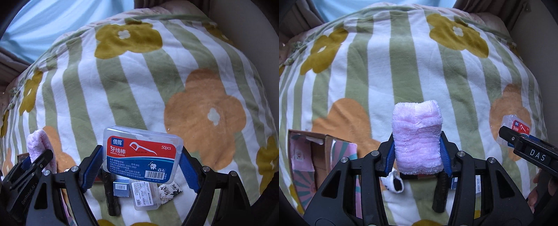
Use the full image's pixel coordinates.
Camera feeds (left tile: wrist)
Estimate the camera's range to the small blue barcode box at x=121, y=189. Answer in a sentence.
Measured from the camera, the small blue barcode box at x=121, y=189 is 8.0 in away.
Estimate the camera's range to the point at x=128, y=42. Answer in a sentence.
Measured from the camera, the point at x=128, y=42 is 11.6 in away.
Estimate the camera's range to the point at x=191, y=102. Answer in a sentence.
Measured from the camera, the point at x=191, y=102 is 10.0 in away.
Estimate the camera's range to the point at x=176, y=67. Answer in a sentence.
Measured from the camera, the point at x=176, y=67 is 9.8 in away.
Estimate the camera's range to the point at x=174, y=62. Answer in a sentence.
Measured from the camera, the point at x=174, y=62 is 9.8 in away.
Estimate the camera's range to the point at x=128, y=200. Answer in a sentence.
Measured from the camera, the point at x=128, y=200 is 8.5 in away.
